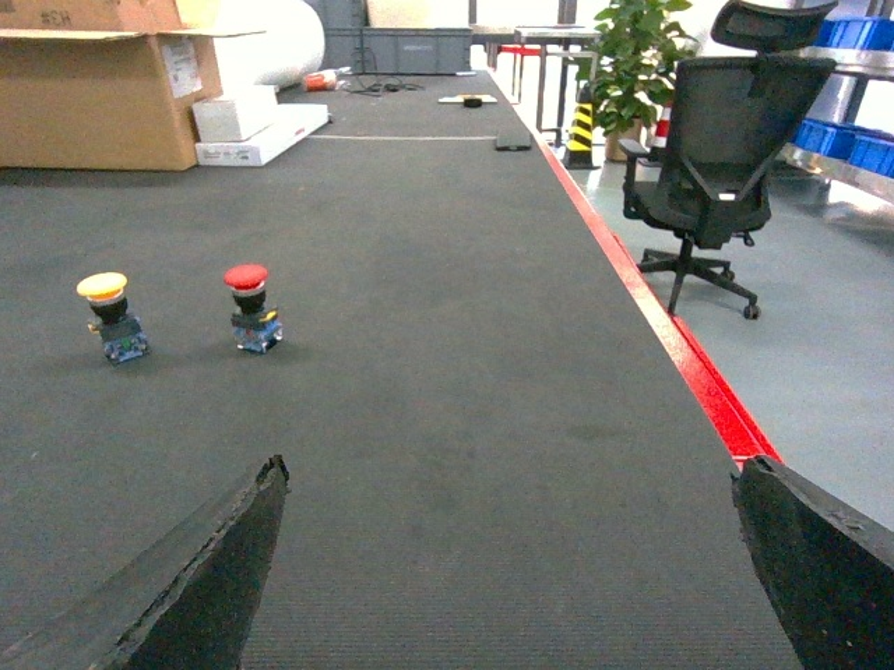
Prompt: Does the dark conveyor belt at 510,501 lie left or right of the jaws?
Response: Right

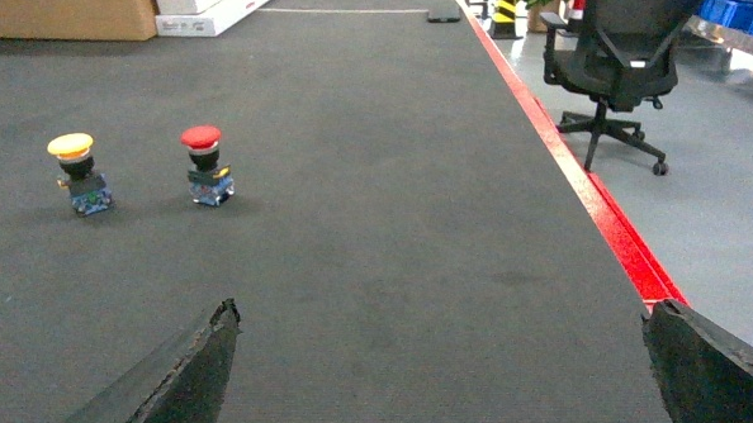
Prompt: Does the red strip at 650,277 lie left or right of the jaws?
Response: Right

